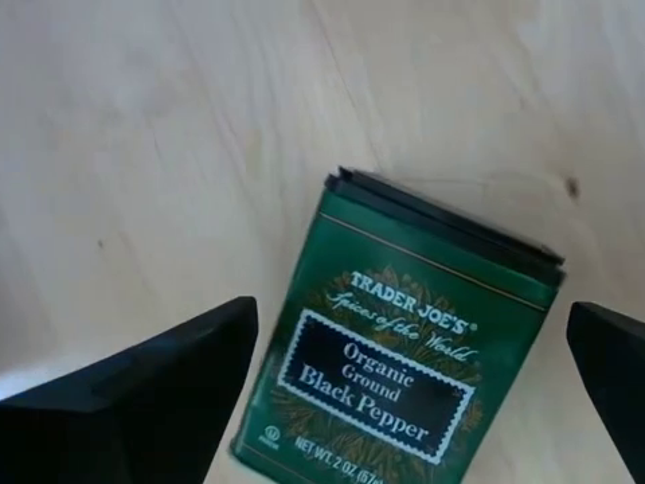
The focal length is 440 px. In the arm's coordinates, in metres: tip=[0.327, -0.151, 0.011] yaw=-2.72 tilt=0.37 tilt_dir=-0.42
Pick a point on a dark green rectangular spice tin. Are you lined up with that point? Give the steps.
Dark green rectangular spice tin: pixel (402, 356)
Where the gripper would land: (413, 322)
Error right in the image ≈ 0.000 m
Error up in the image ≈ -0.004 m
Image right, in the arm's axes = (cos(yaw), sin(yaw)) = (cos(-2.72), sin(-2.72)) = (-0.912, -0.409)
Image up, in the arm's axes = (-sin(yaw), cos(yaw)) = (0.409, -0.912)
Move = error right × image right + error up × image up = 0.000 × (-0.912, -0.409) + (-0.004) × (0.409, -0.912) = (-0.002, 0.004) m
New position = tip + move = (0.327, -0.151) + (-0.002, 0.004) = (0.325, -0.147) m
Distance to move = √((-0.002)² + 0.004²) = 0.004 m
Lined up (within 0.02 m)? 0.004 < 0.02, so yes
